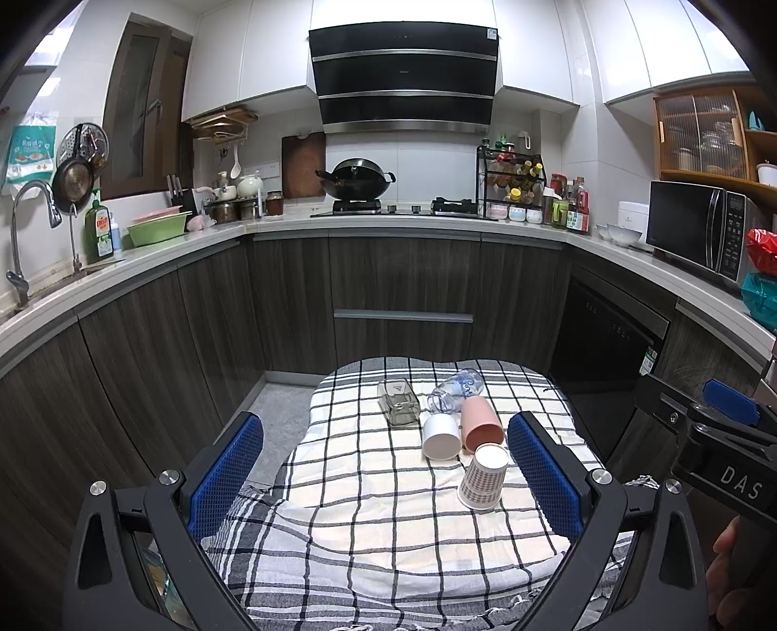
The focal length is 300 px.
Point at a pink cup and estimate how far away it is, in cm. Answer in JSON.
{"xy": [481, 423], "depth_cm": 47.6}
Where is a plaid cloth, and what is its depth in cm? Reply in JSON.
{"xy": [364, 510], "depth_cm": 38.9}
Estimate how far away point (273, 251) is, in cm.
116.4
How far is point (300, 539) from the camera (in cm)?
31.4
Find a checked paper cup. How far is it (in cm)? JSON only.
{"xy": [483, 478], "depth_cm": 36.4}
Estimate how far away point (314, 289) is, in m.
1.225
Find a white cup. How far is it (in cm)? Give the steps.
Location: (441, 437)
Edges: (422, 437), (460, 437)
Span in the image = 460 − 422 = 38 px
Actual span ≈ 6.3 cm
Distance = focal length × actual span ÷ span in the image = 300 × 6.3 ÷ 38 = 49.7 cm
